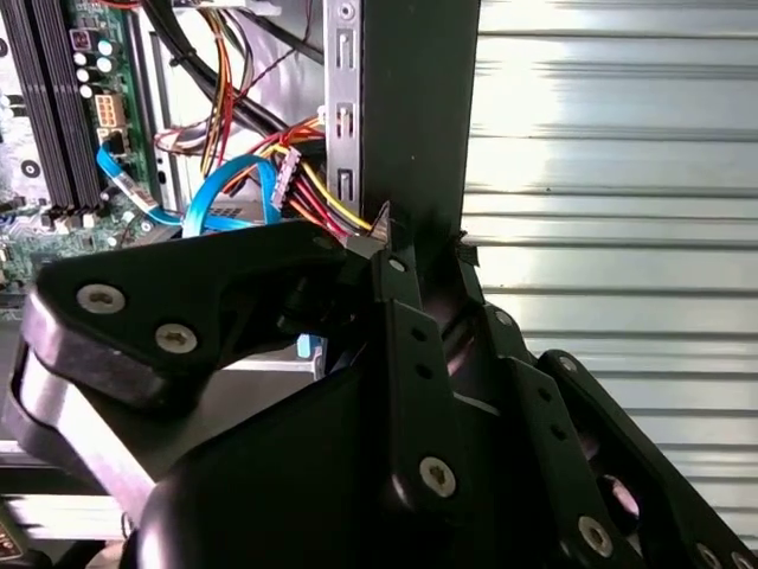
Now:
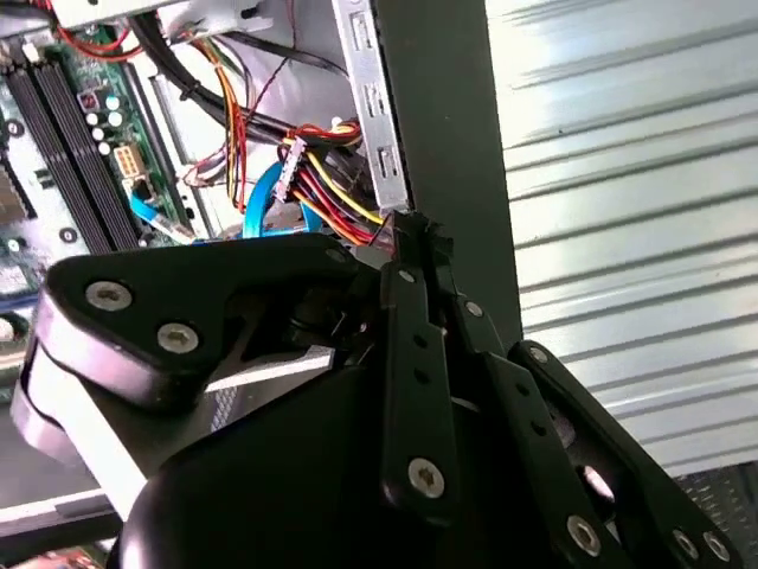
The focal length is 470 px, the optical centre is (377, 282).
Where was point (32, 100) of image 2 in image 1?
[22, 23]
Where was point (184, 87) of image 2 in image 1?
[177, 52]
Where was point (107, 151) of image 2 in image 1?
[88, 94]
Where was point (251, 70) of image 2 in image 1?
[254, 51]
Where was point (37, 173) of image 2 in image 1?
[10, 98]
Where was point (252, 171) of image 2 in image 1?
[231, 152]
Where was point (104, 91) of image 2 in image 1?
[99, 34]
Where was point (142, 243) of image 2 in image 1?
[104, 196]
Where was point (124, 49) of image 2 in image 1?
out of view
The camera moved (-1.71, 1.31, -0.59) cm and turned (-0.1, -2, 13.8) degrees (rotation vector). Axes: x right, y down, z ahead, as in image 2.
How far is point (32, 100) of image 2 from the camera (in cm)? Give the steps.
Match in image 1: (22, 23)
Lens distortion: small
With the camera's turn undone = (22, 23) rotated by (0.1, 2, -13.8) degrees = (-3, 117)
Shift in x = -3 - 32 = -35 px
Pixels from centre = -3 - 377 = -380 px
Depth = (focal length * move right - pixels from centre * move ahead) / shift = (470 * (-1.71) - (-380) * (-0.59)) / (-35) = (-803.7 - 224.2) / (-35) = -1027.9 / (-35) = 29.4 cm
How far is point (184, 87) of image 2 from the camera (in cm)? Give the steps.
Match in image 1: (177, 52)
Lens distortion: small
With the camera's turn undone = (177, 52) rotated by (0.1, 2, -13.8) degrees = (148, 106)
Shift in x = 148 - 184 = -36 px
Pixels from centre = 148 - 377 = -229 px
Depth = (focal length * move right - pixels from centre * move ahead) / shift = (470 * (-1.71) - (-229) * (-0.59)) / (-36) = (-803.7 - 135.11) / (-36) = -938.81 / (-36) = 26.1 cm
